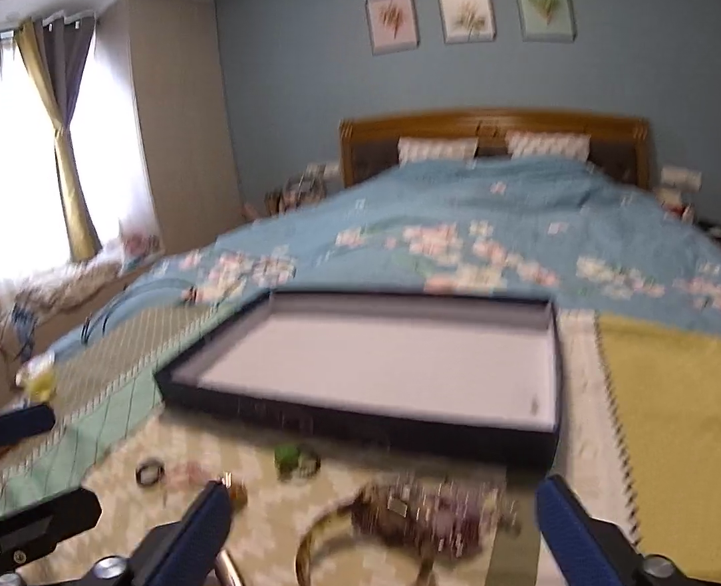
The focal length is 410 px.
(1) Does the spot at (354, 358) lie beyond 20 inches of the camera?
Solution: no
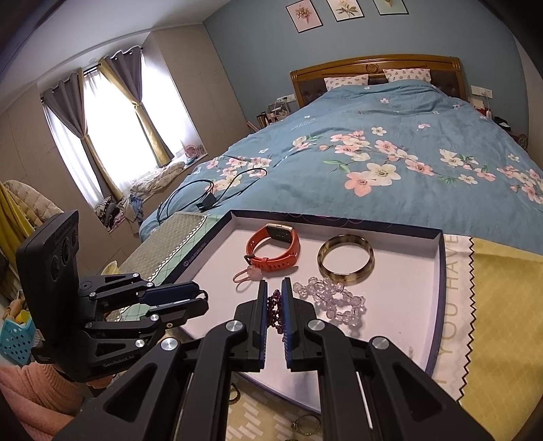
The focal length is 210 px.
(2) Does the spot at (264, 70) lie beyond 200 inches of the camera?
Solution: no
